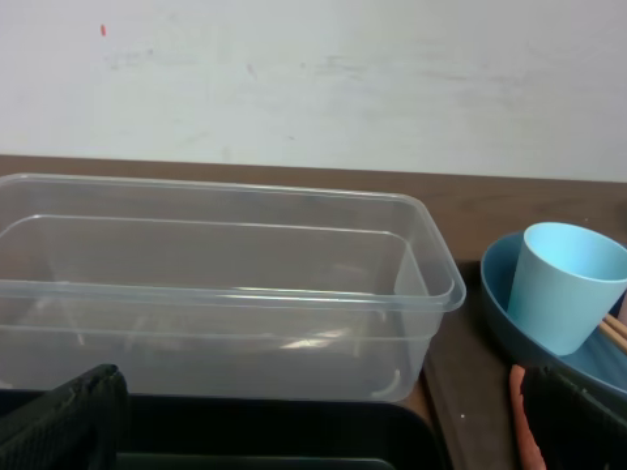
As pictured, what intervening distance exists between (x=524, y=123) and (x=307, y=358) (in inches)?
20.28

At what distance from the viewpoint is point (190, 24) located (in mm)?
516

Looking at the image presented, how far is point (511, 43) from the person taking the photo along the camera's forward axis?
540 mm

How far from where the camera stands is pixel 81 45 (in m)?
0.52

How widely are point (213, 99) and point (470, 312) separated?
1.362ft

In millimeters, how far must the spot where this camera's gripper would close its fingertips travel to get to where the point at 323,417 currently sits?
155

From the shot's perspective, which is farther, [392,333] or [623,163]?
[623,163]

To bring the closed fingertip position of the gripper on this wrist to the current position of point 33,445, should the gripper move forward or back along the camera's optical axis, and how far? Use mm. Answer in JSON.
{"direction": "back", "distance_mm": 24}

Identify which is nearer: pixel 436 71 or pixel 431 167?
pixel 436 71

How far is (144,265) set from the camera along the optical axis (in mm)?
361

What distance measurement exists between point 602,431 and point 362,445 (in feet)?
0.66

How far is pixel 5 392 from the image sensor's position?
0.22 m

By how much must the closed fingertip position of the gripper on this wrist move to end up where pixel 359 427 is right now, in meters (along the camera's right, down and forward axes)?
(0.025, 0.075, 0.143)

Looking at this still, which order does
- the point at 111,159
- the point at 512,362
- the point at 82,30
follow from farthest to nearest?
the point at 111,159, the point at 82,30, the point at 512,362

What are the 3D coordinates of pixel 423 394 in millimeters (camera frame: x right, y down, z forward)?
(76, 110, 289)

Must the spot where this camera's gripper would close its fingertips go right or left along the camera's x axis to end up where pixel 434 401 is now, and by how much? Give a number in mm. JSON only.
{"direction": "right", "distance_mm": 81}

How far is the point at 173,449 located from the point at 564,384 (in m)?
0.23

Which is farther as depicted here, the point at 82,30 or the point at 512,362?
the point at 82,30

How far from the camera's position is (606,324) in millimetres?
315

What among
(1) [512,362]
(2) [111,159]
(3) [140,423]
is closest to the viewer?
(3) [140,423]

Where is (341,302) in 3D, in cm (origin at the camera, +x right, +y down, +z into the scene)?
(1.5, 3.5, 22.3)

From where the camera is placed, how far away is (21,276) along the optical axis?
328 millimetres

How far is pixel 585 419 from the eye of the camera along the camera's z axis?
0.07 meters

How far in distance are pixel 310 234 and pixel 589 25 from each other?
1.586ft

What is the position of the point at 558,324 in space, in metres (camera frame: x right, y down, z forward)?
(0.176, 0.064, 0.299)

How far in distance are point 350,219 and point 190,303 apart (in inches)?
6.36

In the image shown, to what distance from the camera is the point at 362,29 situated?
52.5 centimetres
